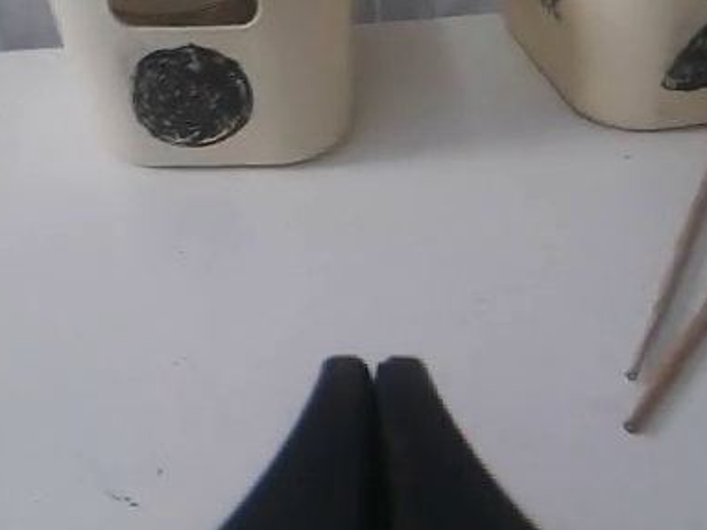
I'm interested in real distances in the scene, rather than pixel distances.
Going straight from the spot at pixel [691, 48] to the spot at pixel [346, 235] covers 22.8 cm.
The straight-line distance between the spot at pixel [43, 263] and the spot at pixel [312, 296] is 14.1 cm.
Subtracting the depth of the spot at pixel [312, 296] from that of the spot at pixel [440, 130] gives 13.1 cm.
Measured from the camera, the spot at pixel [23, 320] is 42.7 cm away.
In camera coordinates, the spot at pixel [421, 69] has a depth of 63.9 cm.
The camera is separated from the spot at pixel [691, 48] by 51.2 cm.
